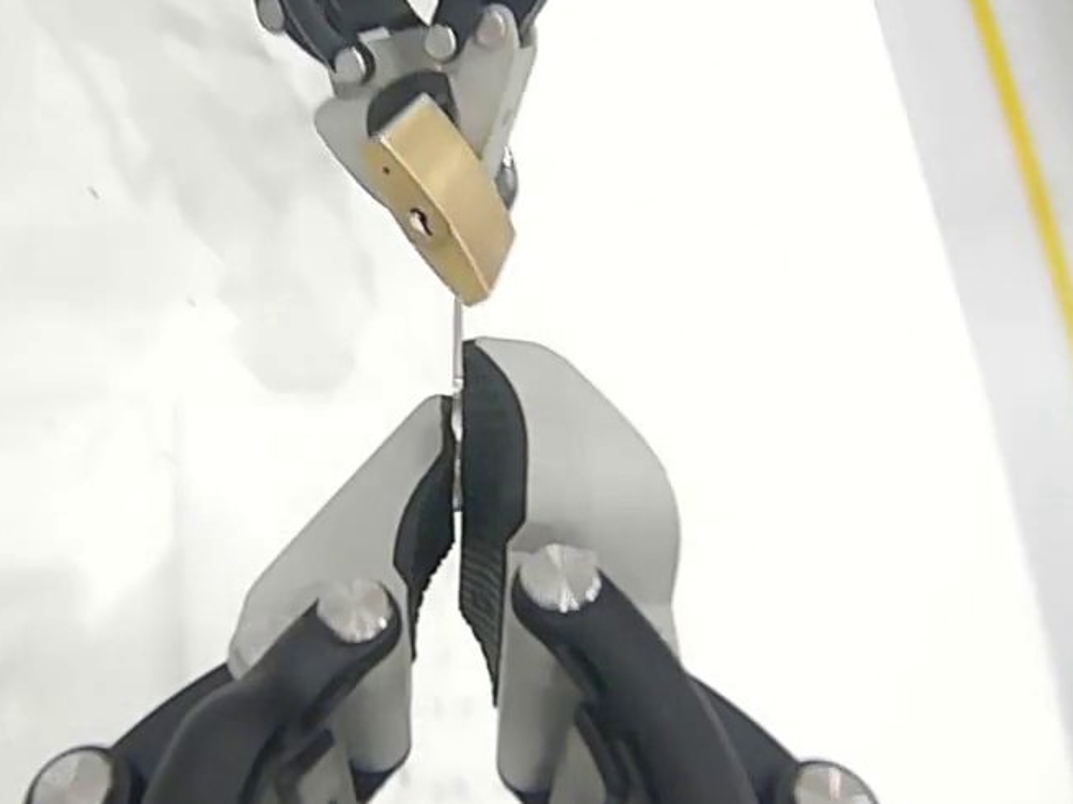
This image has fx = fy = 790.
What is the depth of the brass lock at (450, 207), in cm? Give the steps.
Actual size: about 4.5 cm
Edge pixels: (392, 122), (498, 276)
Apparent size = sqrt((498 - 392)^2 + (276 - 122)^2) = 187 px
Distance from the camera = focal length * actual size / apparent size = 790 * 4.5 / 187 = 19.0 cm
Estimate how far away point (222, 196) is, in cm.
30.5
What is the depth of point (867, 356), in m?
0.42
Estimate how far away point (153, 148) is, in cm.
29.9
